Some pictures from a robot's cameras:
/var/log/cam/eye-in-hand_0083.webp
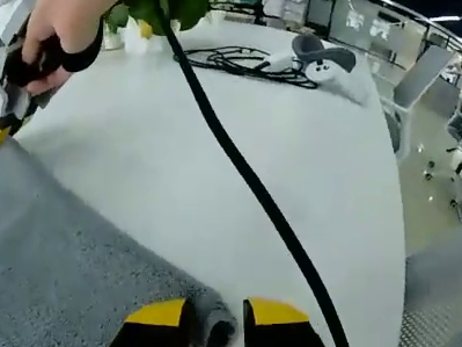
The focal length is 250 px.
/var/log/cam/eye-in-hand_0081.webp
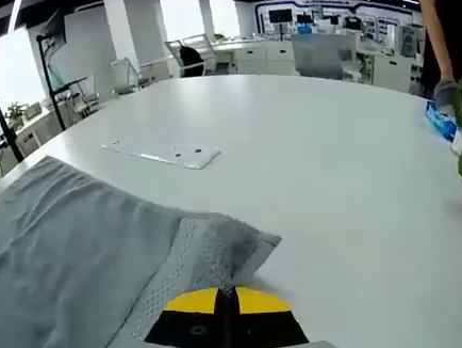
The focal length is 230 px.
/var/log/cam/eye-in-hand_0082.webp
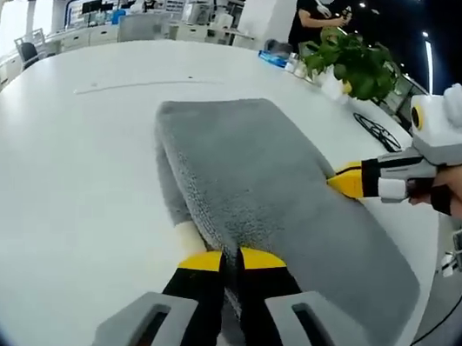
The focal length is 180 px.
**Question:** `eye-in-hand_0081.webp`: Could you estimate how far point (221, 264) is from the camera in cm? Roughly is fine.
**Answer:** 13 cm

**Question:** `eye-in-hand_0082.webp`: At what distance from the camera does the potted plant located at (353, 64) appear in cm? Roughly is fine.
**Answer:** 41 cm

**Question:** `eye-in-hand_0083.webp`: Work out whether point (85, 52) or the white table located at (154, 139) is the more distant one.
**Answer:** the white table located at (154, 139)

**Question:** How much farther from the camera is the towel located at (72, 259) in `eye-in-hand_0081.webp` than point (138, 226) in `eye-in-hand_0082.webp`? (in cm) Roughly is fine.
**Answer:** 8 cm

